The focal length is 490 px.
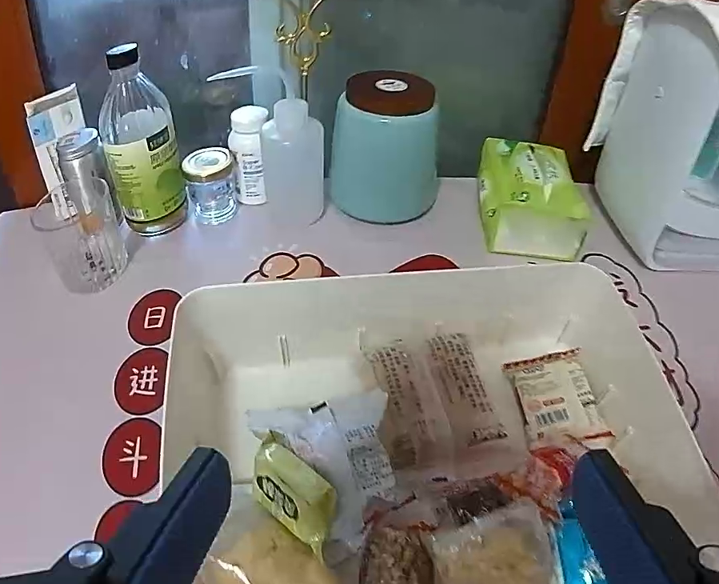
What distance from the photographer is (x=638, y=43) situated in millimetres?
411

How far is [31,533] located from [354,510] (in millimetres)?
249

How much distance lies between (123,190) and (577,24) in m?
0.520

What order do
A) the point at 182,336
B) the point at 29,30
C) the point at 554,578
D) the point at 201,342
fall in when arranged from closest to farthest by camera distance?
the point at 554,578, the point at 182,336, the point at 201,342, the point at 29,30

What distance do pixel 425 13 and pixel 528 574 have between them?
519mm

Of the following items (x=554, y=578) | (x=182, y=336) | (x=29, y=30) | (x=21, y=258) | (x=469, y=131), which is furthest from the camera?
(x=469, y=131)

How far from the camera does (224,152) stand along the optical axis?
0.486 meters

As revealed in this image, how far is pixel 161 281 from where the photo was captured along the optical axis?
44.8cm

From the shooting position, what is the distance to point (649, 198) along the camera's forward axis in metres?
0.439

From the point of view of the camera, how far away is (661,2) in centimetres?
34.6

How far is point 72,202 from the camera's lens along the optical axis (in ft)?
1.483

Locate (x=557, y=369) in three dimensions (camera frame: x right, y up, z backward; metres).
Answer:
(0.157, -0.060, -0.366)

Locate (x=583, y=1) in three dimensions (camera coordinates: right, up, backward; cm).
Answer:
(24.3, 33.4, -44.2)

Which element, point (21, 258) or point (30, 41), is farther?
point (21, 258)

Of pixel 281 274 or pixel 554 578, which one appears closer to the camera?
pixel 554 578

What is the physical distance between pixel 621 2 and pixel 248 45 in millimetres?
424

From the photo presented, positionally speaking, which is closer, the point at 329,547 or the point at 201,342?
the point at 329,547

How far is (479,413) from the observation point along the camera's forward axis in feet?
1.019

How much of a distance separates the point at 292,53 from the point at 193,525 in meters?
0.498

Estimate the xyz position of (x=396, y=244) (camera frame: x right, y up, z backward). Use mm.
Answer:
(37, 48, -492)

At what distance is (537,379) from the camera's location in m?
0.364

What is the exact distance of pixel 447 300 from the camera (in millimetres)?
357

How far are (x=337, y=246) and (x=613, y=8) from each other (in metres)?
0.422
